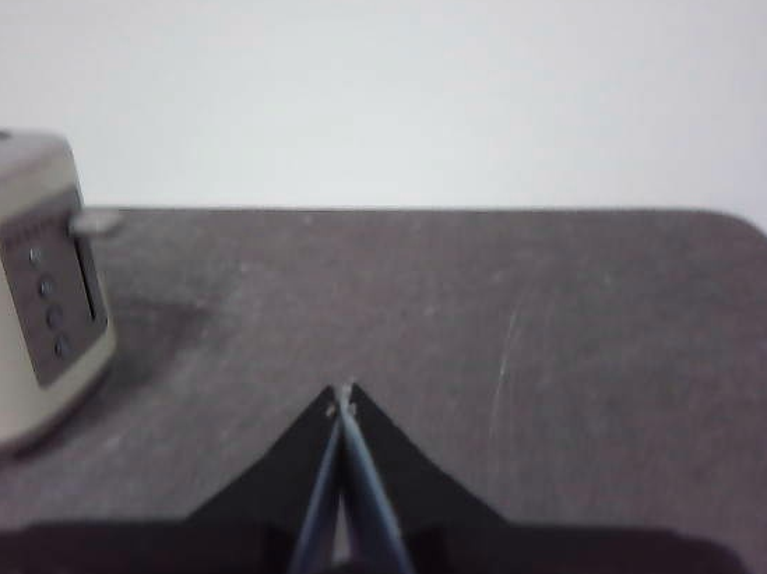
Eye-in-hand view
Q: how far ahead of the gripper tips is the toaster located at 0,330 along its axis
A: 0.216 m
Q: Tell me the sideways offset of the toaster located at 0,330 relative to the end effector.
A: left by 0.191 m
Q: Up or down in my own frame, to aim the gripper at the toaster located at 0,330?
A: down
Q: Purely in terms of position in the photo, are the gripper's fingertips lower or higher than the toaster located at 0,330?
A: lower
